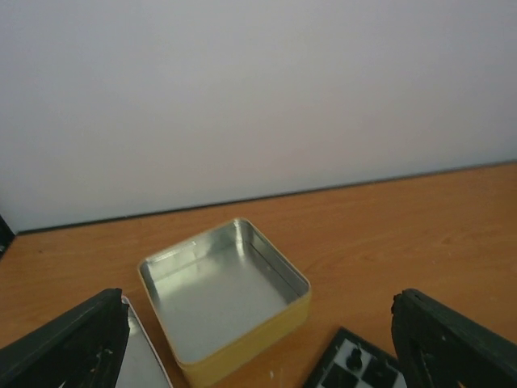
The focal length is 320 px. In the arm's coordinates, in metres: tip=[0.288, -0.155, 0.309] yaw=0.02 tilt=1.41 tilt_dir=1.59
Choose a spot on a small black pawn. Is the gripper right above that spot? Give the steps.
Small black pawn: pixel (354, 363)
Going straight down, the gripper lands: below the image
Offset right in the image ~ 0.099 m
Offset up in the image ~ 0.127 m
Image right, in the arm's axes = (cos(yaw), sin(yaw)) = (cos(0.02), sin(0.02)) = (1.000, 0.020)
Image up, in the arm's axes = (-sin(yaw), cos(yaw)) = (-0.020, 1.000)
Move = offset right * image right + offset up * image up = 0.099 * (1.000, 0.020) + 0.127 * (-0.020, 1.000) = (0.096, 0.129) m
New position = tip + move = (0.288, -0.155) + (0.096, 0.129) = (0.384, -0.026) m
Length of the move = sqrt(0.096**2 + 0.129**2) = 0.161 m
Lined up (within 0.02 m)? 0.161 >= 0.02, so no
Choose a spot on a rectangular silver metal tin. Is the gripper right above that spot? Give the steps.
Rectangular silver metal tin: pixel (221, 282)
Going straight down, the gripper lands: below the image
Offset right in the image ~ -0.066 m
Offset up in the image ~ 0.263 m
Image right, in the arm's axes = (cos(yaw), sin(yaw)) = (cos(0.02), sin(0.02)) = (1.000, 0.020)
Image up, in the arm's axes = (-sin(yaw), cos(yaw)) = (-0.020, 1.000)
Move = offset right * image right + offset up * image up = -0.066 * (1.000, 0.020) + 0.263 * (-0.020, 1.000) = (-0.071, 0.262) m
New position = tip + move = (0.288, -0.155) + (-0.071, 0.262) = (0.217, 0.107) m
Length of the move = sqrt((-0.071)**2 + 0.262**2) = 0.271 m
Lined up (within 0.02 m)? 0.271 >= 0.02, so no
